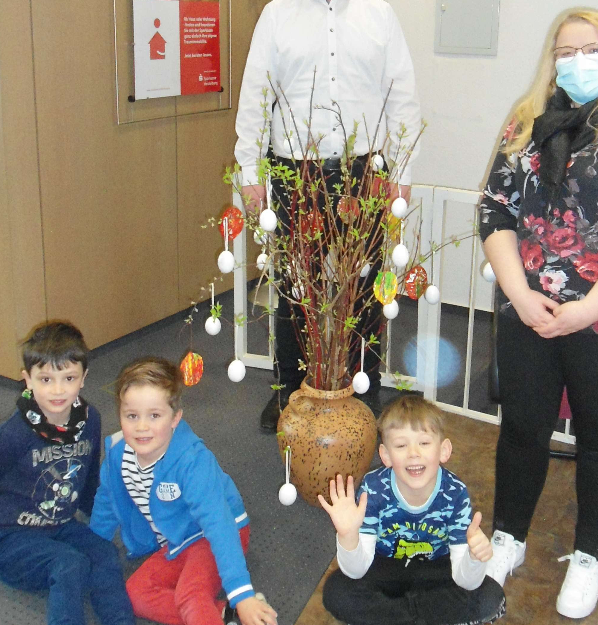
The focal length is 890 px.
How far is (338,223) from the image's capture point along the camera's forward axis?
8.55 feet

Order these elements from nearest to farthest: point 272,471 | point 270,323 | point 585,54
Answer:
point 585,54 < point 272,471 < point 270,323

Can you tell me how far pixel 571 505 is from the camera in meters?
2.50

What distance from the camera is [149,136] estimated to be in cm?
357

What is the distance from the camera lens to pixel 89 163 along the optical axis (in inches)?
130

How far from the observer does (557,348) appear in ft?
6.41

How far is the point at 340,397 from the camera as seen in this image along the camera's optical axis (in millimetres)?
2409

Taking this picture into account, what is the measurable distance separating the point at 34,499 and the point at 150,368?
462 millimetres

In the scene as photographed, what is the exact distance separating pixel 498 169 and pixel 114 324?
2.00 m

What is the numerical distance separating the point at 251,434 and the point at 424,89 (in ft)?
6.32

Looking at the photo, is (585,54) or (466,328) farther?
(466,328)

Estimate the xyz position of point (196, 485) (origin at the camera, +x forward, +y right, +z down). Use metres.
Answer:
(2.05, -0.23, 0.40)

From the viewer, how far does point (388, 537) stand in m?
1.97

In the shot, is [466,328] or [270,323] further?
[466,328]

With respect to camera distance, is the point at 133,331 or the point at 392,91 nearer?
the point at 392,91

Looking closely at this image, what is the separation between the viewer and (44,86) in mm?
3065

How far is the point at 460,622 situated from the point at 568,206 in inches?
36.3

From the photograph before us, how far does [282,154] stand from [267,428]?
90 centimetres

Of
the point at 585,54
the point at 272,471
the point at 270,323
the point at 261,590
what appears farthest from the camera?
the point at 270,323

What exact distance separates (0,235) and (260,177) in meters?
1.30

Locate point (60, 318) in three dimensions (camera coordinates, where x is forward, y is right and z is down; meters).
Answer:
(3.30, -0.88, 0.02)

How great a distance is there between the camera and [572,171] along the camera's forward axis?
184 centimetres

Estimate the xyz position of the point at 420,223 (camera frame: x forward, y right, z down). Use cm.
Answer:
(285, 39, -29)
